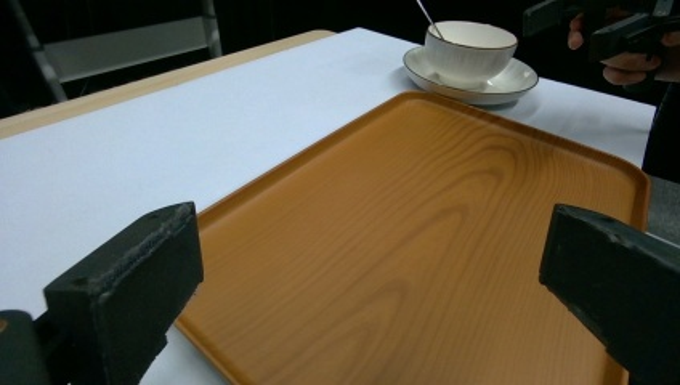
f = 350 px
depth of the point at (180, 18): 70 inches
camera-to-point at (603, 209) distance: 12 inches
measured depth of the point at (222, 34): 78 inches
front-most of the point at (611, 202), the point at (292, 55): The point at (611, 202)
Euclidean distance the point at (180, 18) to the point at (603, 209): 80 inches
